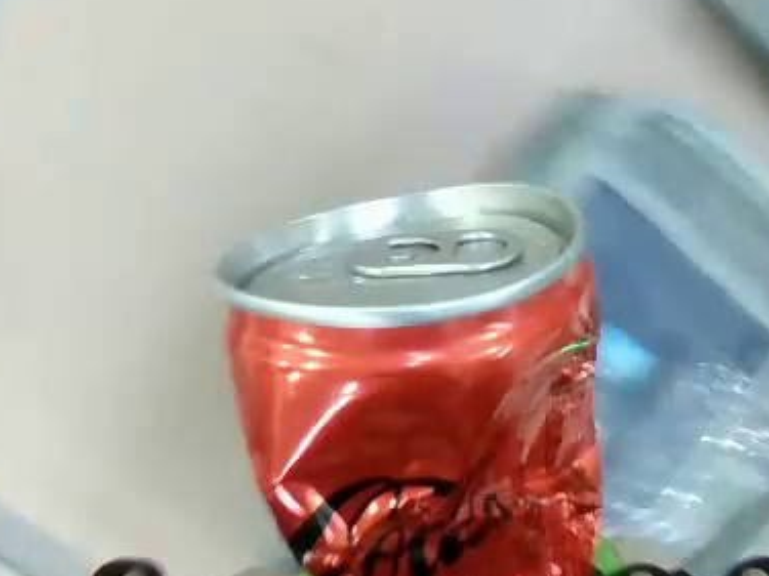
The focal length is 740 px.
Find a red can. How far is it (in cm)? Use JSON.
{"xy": [427, 460], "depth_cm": 9.9}
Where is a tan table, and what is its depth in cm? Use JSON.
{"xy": [290, 72], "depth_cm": 33.8}
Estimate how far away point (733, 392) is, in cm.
40.2
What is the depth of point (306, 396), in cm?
9.6
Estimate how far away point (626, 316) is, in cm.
38.3
